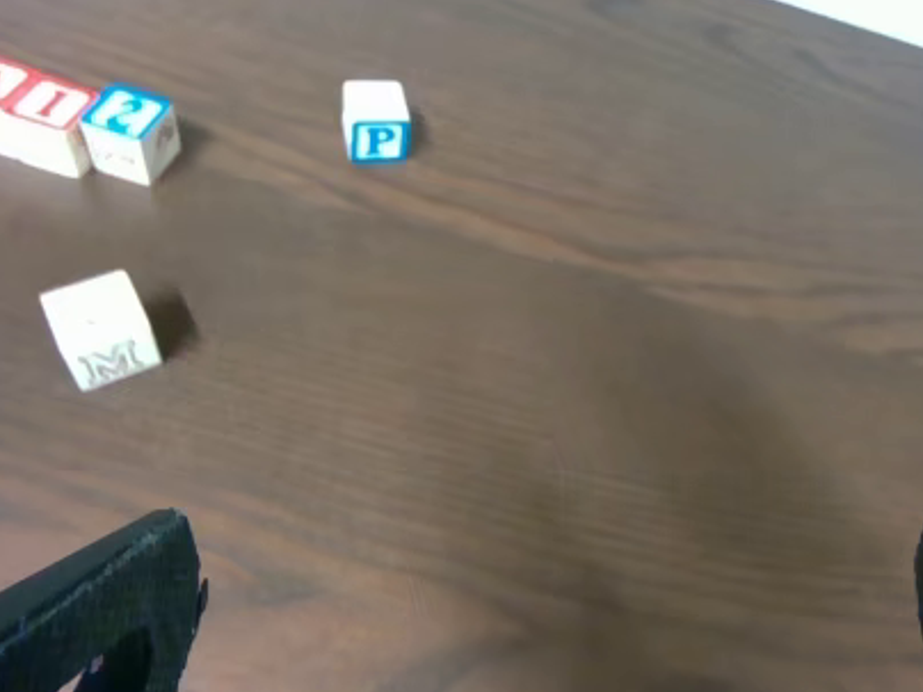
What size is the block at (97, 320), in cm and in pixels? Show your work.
Actual size ~ 4.0 cm
Opposite edges: (83, 281), (119, 377)
Size in the image = sqrt((119 - 83)**2 + (377 - 281)**2) = 103 px
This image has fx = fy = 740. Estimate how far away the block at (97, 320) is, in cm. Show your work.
Depth = focal length * actual size / size in the image = 740 * 4.0 / 103 = 28.7 cm
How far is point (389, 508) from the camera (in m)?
0.291
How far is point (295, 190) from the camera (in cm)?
37.5
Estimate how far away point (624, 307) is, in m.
0.380
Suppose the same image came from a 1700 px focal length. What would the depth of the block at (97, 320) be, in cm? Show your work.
Depth = focal length * actual size / size in the image = 1700 * 4.0 / 103 = 66.0 cm
